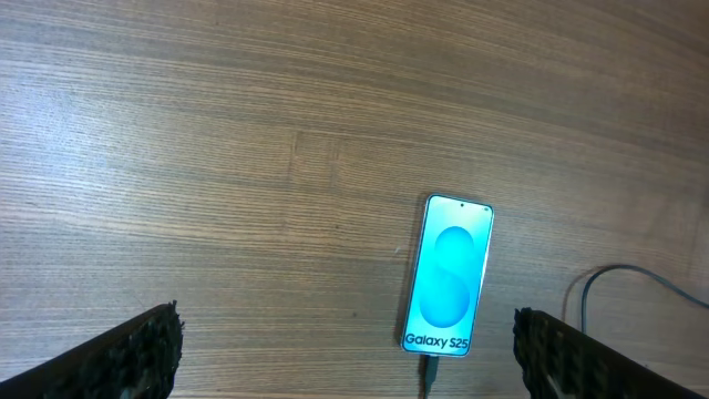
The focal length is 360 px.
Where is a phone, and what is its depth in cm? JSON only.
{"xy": [456, 228], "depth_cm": 33.4}
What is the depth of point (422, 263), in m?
0.328
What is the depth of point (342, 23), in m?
0.313
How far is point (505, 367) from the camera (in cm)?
36.0
